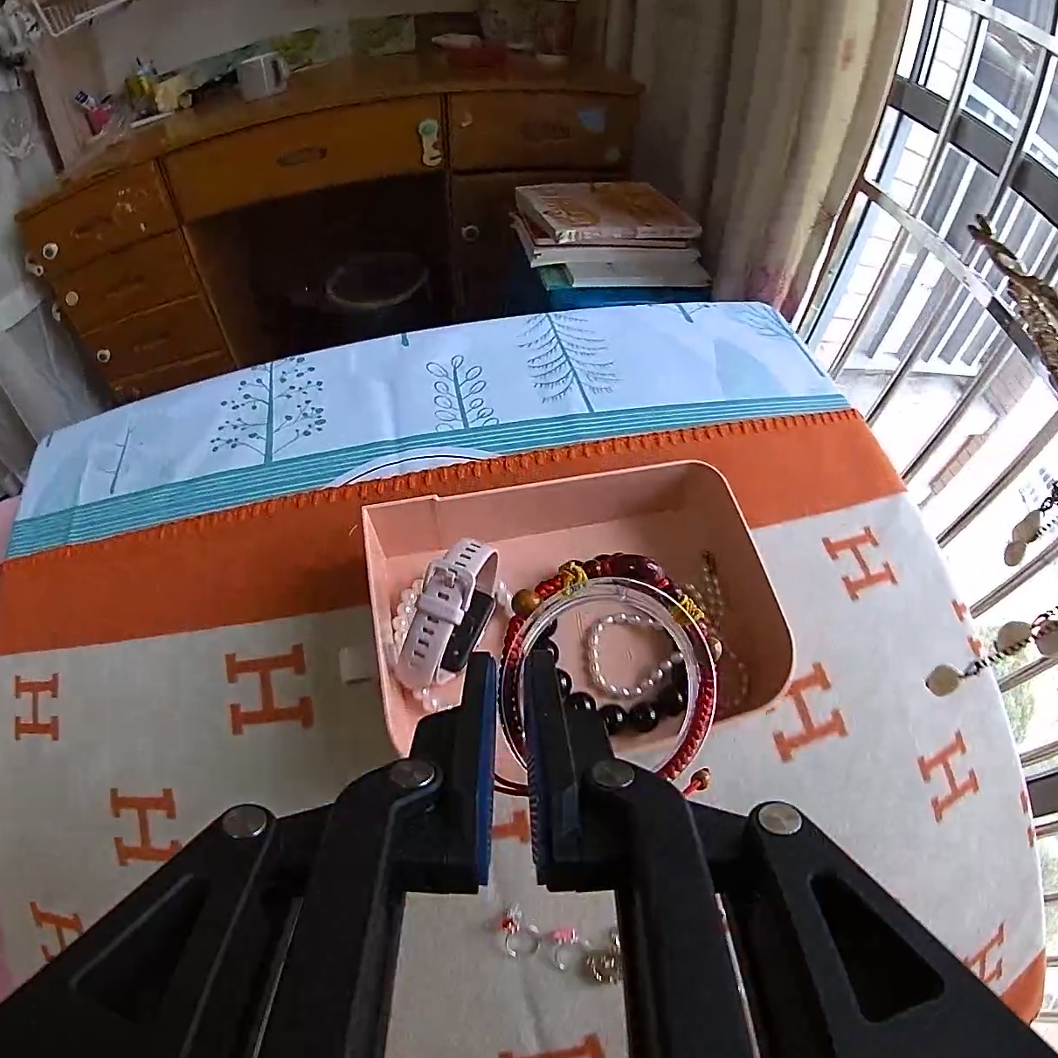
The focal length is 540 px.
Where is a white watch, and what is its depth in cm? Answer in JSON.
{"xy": [465, 570], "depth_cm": 21.4}
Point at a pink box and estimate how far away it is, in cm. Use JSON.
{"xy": [674, 511], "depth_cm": 29.1}
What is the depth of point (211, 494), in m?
0.30
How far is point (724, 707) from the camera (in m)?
0.24
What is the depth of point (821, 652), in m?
0.25
